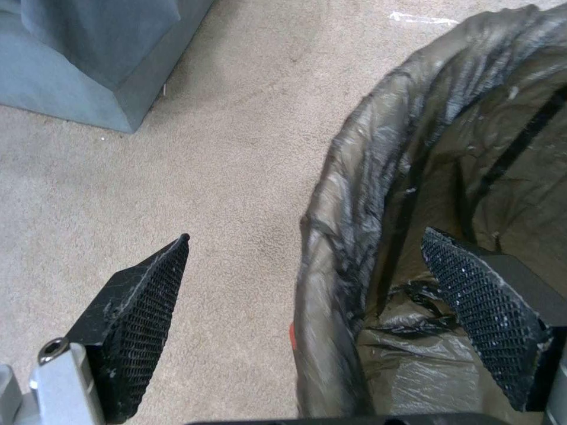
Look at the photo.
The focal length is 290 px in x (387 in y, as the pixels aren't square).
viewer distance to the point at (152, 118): 56.5 cm
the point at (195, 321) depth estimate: 38.9 cm
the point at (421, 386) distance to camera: 32.8 cm
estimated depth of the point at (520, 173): 20.6 cm
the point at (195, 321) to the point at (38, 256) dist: 28.5 cm
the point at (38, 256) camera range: 45.3 cm
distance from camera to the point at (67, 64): 46.0 cm
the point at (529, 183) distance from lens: 20.7 cm
